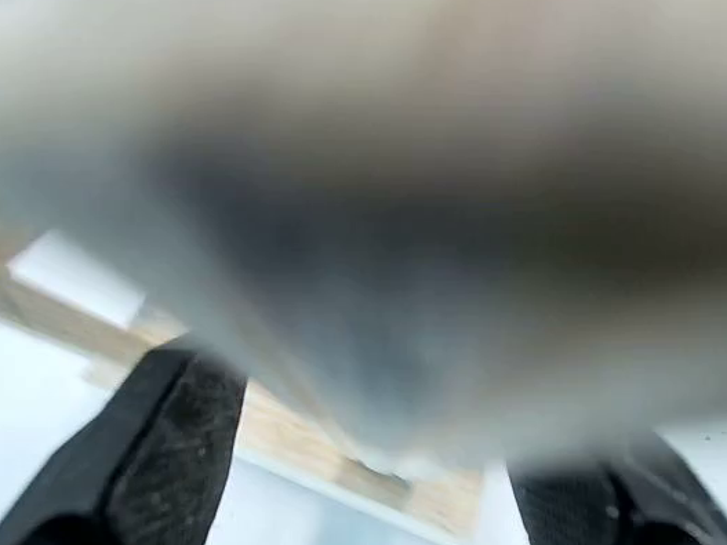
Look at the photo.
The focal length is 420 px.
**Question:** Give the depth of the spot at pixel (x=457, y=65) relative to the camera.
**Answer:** Maybe 66 mm.

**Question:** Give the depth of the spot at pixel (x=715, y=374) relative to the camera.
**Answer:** Maybe 62 mm.

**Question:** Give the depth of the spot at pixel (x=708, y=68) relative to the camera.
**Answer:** Maybe 65 mm.

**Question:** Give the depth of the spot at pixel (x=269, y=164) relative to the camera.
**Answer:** Maybe 69 mm.

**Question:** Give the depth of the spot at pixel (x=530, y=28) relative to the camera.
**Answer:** Maybe 70 mm.

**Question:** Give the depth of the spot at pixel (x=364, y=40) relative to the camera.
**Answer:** Maybe 71 mm.

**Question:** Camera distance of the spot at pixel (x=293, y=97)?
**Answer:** It's about 70 mm away.

